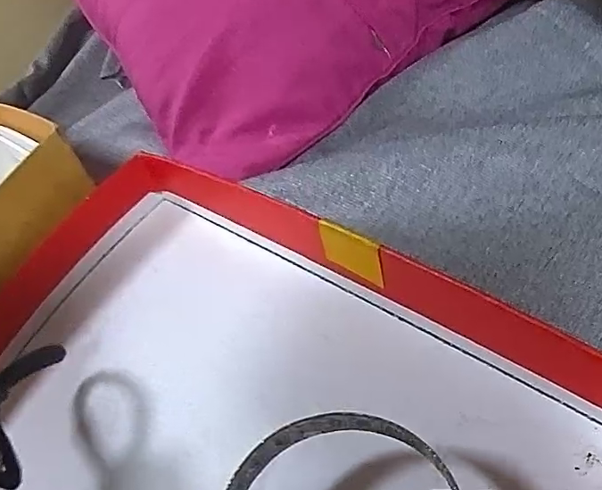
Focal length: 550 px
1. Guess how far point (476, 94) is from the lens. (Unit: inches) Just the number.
10.2
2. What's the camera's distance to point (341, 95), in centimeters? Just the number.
27.7
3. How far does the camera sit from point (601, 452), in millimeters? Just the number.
119
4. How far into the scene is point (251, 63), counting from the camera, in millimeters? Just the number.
265
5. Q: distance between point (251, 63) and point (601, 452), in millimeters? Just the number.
230
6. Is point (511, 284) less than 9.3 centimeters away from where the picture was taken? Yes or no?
no
